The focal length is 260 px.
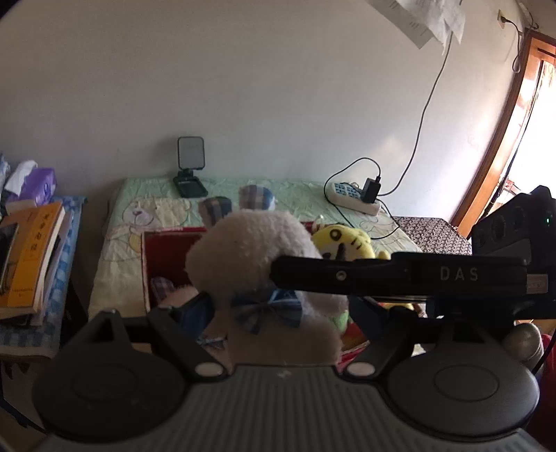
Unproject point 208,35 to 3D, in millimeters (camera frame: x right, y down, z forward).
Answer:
(-181, -455, 454)

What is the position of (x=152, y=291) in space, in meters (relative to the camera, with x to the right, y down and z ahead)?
(-0.158, 0.070, 0.270)

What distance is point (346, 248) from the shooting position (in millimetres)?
316

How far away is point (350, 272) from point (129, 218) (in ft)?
1.64

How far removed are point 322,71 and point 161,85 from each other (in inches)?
16.80

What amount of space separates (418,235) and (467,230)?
2.638 ft

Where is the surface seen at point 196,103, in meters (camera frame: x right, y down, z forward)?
(-0.222, -0.314, 0.552)

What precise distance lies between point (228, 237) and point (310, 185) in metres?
0.71

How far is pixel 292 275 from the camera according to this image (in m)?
0.12

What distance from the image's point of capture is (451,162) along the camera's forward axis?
3.578 feet

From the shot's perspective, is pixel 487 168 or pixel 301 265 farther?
pixel 487 168

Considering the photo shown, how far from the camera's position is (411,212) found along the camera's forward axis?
118.8 cm

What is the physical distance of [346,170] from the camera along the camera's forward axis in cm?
87.4

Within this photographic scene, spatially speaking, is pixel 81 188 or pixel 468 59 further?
pixel 468 59

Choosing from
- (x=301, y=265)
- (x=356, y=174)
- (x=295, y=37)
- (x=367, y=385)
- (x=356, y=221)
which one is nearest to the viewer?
(x=367, y=385)

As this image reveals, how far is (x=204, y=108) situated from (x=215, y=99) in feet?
0.12

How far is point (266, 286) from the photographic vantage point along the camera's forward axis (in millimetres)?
126

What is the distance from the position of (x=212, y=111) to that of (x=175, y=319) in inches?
23.90

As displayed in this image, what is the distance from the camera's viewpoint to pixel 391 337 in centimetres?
7.5

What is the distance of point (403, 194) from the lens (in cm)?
107.3

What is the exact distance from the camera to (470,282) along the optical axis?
79 millimetres

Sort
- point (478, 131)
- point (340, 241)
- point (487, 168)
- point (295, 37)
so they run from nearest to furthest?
point (340, 241) < point (295, 37) < point (478, 131) < point (487, 168)

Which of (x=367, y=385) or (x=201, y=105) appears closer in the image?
(x=367, y=385)
